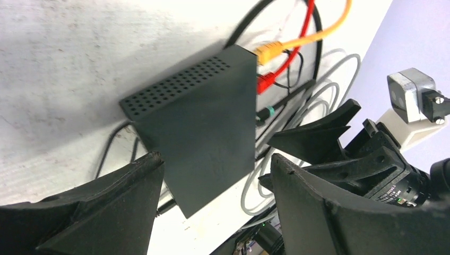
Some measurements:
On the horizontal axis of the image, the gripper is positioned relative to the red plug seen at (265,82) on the left.
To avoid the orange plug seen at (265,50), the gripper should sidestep left.
